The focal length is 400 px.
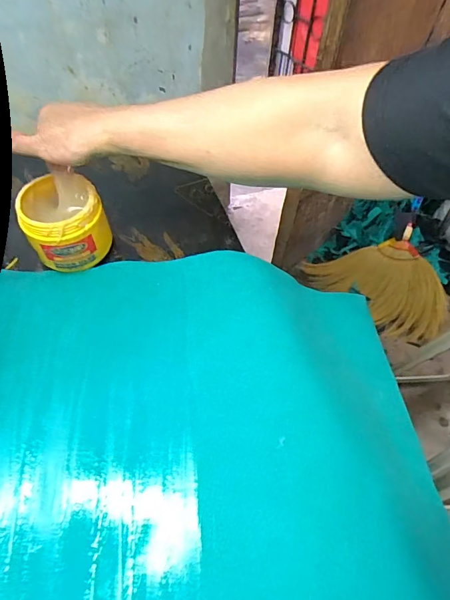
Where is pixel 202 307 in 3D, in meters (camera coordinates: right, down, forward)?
(-0.027, 0.009, 0.491)

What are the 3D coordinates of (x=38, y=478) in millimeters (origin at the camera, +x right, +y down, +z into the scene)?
(-168, 162, 363)

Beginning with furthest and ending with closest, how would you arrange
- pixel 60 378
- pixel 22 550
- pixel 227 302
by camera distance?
pixel 227 302, pixel 60 378, pixel 22 550

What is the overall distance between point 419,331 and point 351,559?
109.0 cm

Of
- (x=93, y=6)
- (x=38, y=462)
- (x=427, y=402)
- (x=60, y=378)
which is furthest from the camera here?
(x=427, y=402)

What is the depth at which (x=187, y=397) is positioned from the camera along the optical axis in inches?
17.41

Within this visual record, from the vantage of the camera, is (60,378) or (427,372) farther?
(427,372)

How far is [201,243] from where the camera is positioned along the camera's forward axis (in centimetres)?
54.0

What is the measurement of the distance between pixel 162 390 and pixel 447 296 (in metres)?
1.244

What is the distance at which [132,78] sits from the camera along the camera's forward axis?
42.50 inches

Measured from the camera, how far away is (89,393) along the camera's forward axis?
0.419 metres

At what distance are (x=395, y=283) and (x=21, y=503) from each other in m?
1.284

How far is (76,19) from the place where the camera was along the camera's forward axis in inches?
37.13

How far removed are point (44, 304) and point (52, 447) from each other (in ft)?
0.556

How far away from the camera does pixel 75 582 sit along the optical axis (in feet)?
1.075

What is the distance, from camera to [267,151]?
0.318 metres

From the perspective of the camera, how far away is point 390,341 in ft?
4.277

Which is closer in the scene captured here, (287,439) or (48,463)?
(48,463)

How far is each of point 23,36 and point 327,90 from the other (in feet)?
3.141

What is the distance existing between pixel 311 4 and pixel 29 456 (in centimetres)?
199.0

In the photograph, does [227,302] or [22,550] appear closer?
[22,550]

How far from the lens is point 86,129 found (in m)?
0.373

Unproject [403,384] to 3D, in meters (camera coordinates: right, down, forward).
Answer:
(0.550, 0.259, 1.233)
